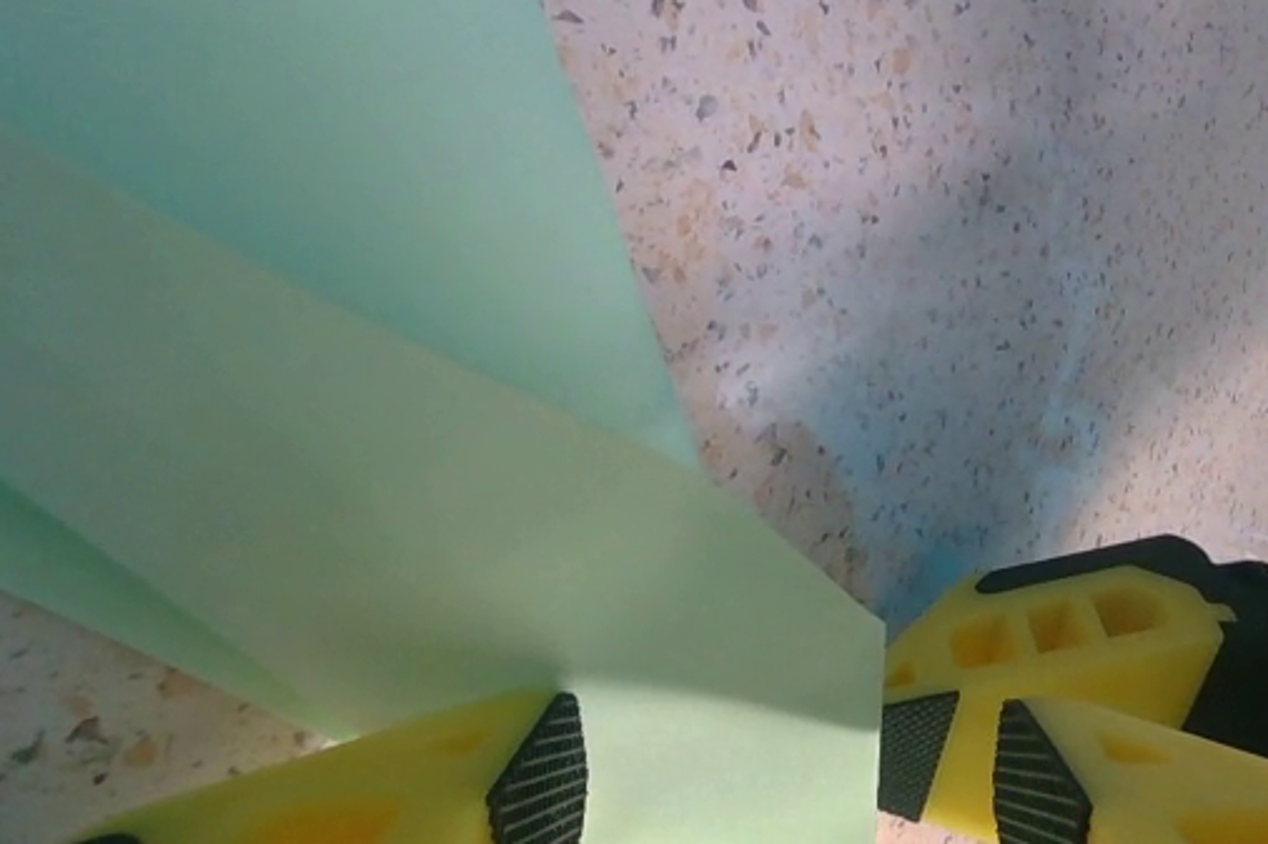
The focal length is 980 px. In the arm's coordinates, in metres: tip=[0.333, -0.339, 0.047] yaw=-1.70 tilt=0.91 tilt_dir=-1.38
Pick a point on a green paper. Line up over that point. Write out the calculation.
Green paper: pixel (407, 534)
Spot straight below the gripper: (602, 649)
Error right in the picture ~ -0.021 m
Error up in the picture ~ 0.019 m
Picture right, in the arm's axes = (cos(yaw), sin(yaw)) = (cos(-1.70), sin(-1.70)) = (-0.129, -0.992)
Picture up, in the arm's axes = (-sin(yaw), cos(yaw)) = (0.992, -0.129)
Move = error right * picture right + error up * picture up = -0.021 * (-0.129, -0.992) + 0.019 * (0.992, -0.129) = (0.022, 0.018) m
Goal = tip + move = (0.333, -0.339) + (0.022, 0.018) = (0.355, -0.321) m
Length of the move = sqrt(0.022**2 + 0.018**2) = 0.028 m
Lined up before the move (within 0.02 m)? 0.028 >= 0.02, so no
